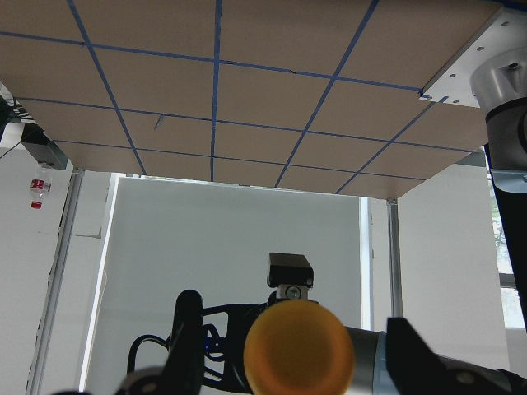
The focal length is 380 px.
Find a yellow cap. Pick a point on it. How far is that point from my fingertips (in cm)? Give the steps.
Where the fingertips would meet: at (294, 338), depth ≈ 16.0 cm
Yellow cap: at (299, 351), depth ≈ 13.5 cm
Ahead = object depth - fingertip depth = 13.5 - 16.0 = -2.5 cm
Right of the fingertips ≈ 0.0 cm
Down from the fingertips ≈ -0.4 cm
Total distance = √(ahead² + right² + down²) = √((-2.5)² + 0.0² + (-0.4)²) = 2.5 cm
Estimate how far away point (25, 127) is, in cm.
118.1
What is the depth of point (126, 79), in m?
0.82
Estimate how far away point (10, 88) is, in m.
0.87
